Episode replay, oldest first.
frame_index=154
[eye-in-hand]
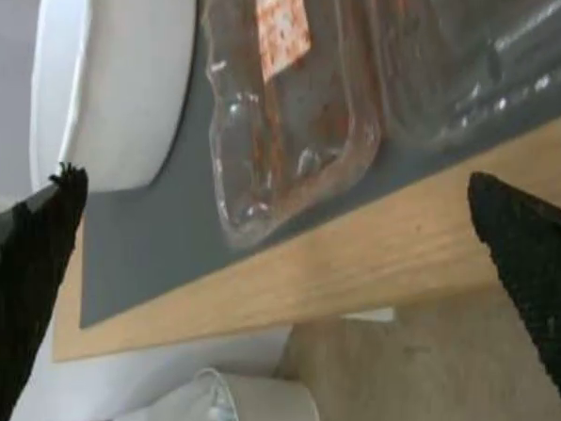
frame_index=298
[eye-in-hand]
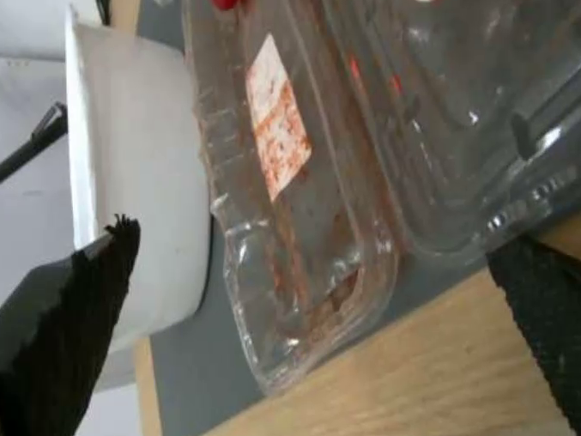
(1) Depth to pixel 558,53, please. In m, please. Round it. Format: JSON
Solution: {"value_m": 0.11}
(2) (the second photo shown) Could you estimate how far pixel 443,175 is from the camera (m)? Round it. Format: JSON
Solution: {"value_m": 0.14}
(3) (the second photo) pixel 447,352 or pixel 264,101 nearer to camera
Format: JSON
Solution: {"value": "pixel 447,352"}
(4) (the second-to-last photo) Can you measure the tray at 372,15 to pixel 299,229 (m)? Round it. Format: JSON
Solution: {"value_m": 0.09}
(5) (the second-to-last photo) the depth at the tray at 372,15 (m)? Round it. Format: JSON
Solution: {"value_m": 0.20}
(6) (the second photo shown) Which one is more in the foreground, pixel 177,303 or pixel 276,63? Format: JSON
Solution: {"value": "pixel 276,63"}
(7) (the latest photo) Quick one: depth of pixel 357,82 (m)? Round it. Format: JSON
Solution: {"value_m": 0.16}
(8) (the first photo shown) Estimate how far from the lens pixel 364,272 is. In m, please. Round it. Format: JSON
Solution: {"value_m": 0.21}
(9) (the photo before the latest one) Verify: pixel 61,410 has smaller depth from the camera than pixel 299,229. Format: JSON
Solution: {"value": false}
